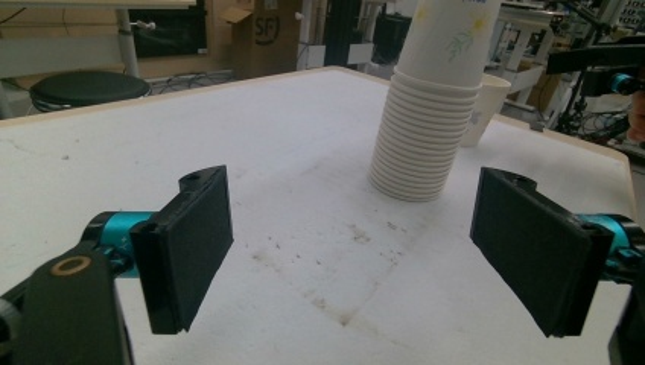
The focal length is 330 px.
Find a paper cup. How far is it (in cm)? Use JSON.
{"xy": [496, 87], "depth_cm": 37.2}
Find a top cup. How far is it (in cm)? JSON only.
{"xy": [444, 53], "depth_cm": 23.4}
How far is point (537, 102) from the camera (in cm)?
304.0
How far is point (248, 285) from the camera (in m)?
0.195
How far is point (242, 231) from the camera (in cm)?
23.4
